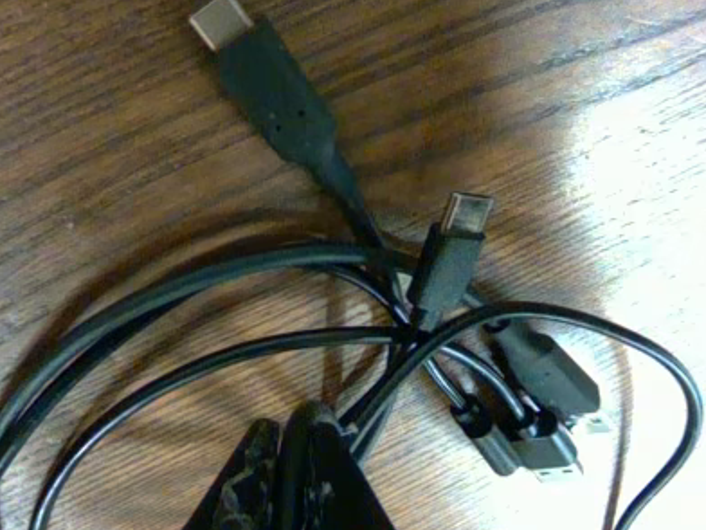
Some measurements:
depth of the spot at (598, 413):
17.4 centimetres
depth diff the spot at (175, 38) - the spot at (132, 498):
-3.3 centimetres
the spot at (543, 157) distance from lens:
13.2 centimetres
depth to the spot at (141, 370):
11.5 centimetres
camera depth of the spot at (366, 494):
7.0 centimetres
